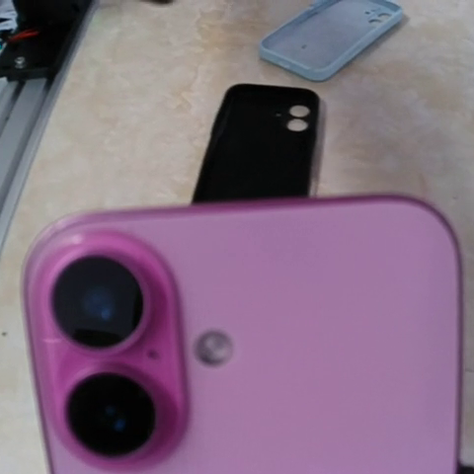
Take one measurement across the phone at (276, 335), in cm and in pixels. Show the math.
Physical span: about 6.7 cm
Endpoints: (29, 335), (459, 335)
Span in pixels = 459 - 29 = 430 px
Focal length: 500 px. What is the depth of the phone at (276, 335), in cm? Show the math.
Distance from the camera = focal length * physical span / span in pixels = 500 * 6.7 / 430 = 7.8 cm
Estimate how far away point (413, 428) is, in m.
0.077
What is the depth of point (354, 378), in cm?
7.6
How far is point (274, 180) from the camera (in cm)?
34.8
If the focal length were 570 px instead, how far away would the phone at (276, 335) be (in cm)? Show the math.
Distance from the camera = focal length * physical span / span in pixels = 570 * 6.7 / 430 = 8.9 cm
